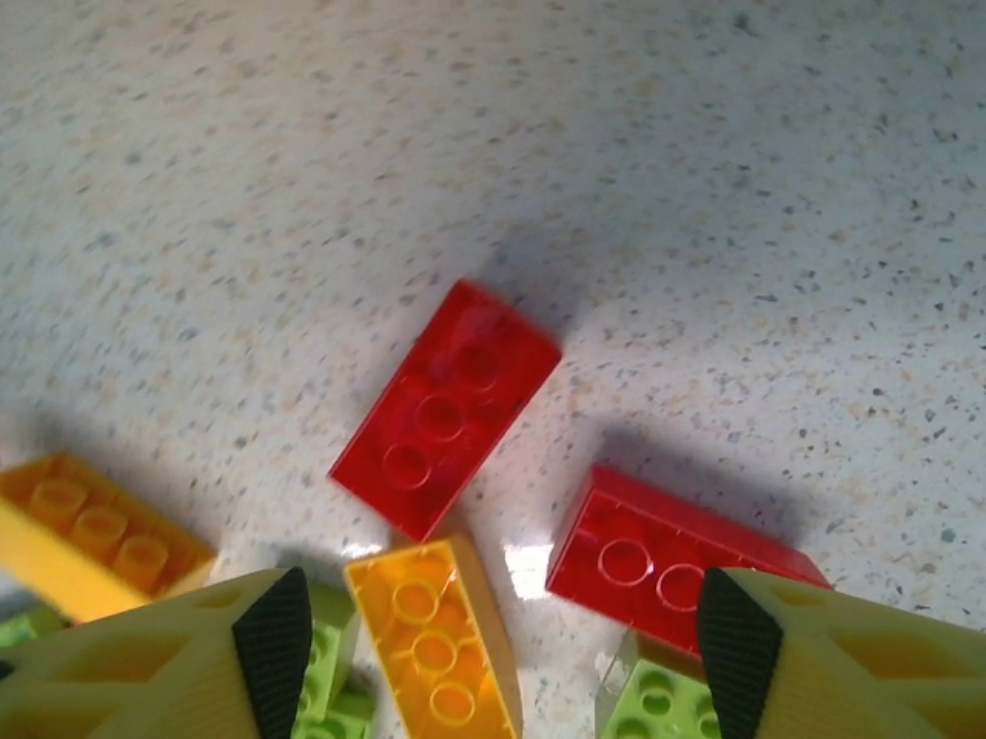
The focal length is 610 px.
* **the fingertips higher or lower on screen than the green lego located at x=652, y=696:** higher
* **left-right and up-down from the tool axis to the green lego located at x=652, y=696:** right 4.1cm, then down 7.6cm
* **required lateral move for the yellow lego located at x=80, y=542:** left
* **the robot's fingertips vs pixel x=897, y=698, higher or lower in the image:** higher
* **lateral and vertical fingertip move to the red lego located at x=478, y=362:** left 0.6cm, then up 0.9cm
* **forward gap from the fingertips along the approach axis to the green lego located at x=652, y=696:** 3.8cm
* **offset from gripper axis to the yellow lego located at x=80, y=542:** left 12.0cm, then down 4.6cm
